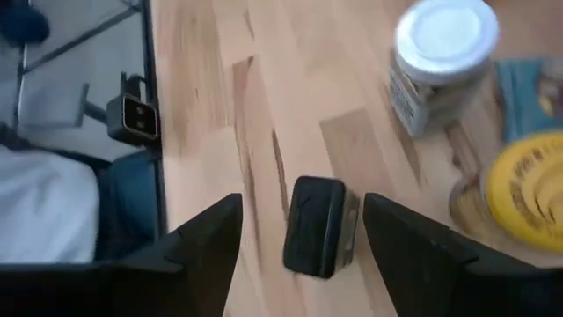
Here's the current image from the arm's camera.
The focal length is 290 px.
### i need the depth for the small dark grey tin located at (318, 226)
(Unit: centimetres) Just the number.
16.6

### I'd like to know which is nearer the camera: point (29, 26) or point (305, 127).
point (305, 127)

### Is point (536, 145) nearer to the point the photo was taken from than point (353, 155)? Write 1 for yes and 0 for no.
1

### So how far away from us is point (350, 214) in this picture? (Unit: centimetres) Just the number.
19.6

### Less than 8.5 centimeters from the camera: is that where point (492, 23) is? Write 1 for yes and 0 for no.
0

### how far the small dark grey tin located at (318, 226) from point (305, 127)
(Unit: centimetres) Just the number.
12.7

### Give an estimate of the distance between point (350, 214) and point (492, 23). (Unit: centimetres) Just the number.
13.1

